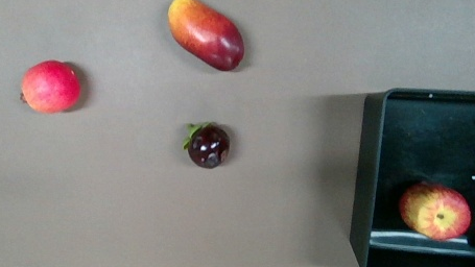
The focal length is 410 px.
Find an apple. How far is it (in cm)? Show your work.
Pixel: (435, 212)
Endpoints: (423, 235), (446, 188)
Apparent size = √((446 - 423)² + (235 - 188)²) = 52 px
True size ≈ 6.5 cm
Distance from the camera = focal length × true size / apparent size = 410 × 6.5 / 52 = 51.2 cm
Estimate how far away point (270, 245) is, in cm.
60.3
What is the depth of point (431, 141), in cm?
54.5
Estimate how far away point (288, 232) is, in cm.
59.6
